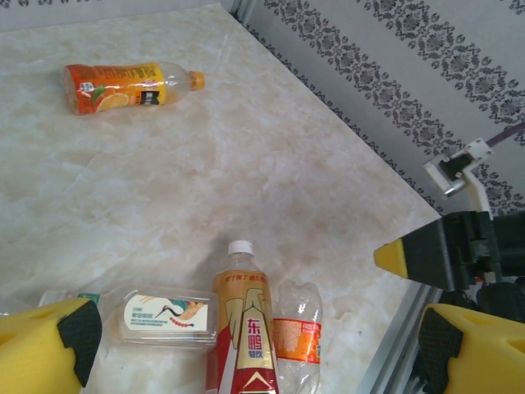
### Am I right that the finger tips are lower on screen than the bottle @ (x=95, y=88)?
Yes.

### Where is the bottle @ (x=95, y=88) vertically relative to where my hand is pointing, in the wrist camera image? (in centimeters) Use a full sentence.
To bring the jaws onto the bottle @ (x=95, y=88) vertically in the wrist view, the gripper should travel 2.0 cm up.

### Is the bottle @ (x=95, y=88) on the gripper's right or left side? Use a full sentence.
The side of the gripper that the bottle @ (x=95, y=88) is on is the left.

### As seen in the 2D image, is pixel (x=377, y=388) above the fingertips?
No.

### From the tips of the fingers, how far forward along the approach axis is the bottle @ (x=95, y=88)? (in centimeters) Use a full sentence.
The axial distance from the jaws to the bottle @ (x=95, y=88) is 36.5 cm.

